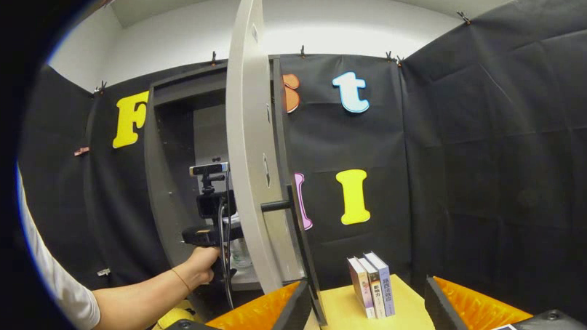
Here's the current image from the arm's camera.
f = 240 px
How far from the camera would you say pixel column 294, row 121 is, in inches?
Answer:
45.6 inches.
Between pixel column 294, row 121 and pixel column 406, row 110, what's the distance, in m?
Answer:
0.637 metres.
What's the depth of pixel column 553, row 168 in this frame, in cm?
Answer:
36.3 centimetres.
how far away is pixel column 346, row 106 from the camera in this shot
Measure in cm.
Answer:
117.8 centimetres.
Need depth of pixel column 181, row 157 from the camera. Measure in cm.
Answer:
71.3 centimetres.
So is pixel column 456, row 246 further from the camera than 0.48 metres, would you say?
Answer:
Yes.
